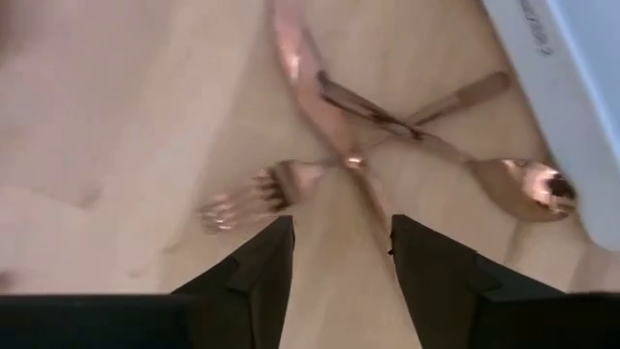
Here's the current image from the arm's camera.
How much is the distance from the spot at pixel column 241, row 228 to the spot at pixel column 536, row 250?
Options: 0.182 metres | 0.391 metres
0.182 metres

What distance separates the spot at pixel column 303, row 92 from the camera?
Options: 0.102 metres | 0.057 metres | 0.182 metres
0.182 metres

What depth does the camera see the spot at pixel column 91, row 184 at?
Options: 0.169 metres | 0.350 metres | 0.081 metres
0.169 metres

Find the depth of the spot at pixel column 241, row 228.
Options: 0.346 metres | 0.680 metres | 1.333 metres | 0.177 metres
0.177 metres

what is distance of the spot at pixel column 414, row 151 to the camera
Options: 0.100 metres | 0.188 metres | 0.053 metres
0.188 metres

